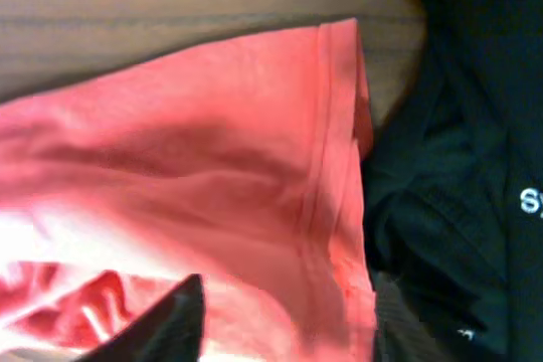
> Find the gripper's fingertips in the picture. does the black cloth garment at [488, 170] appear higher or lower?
Higher
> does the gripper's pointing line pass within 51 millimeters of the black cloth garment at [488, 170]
No
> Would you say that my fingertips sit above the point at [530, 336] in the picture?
Yes
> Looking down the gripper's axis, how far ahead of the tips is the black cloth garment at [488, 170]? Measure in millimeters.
77
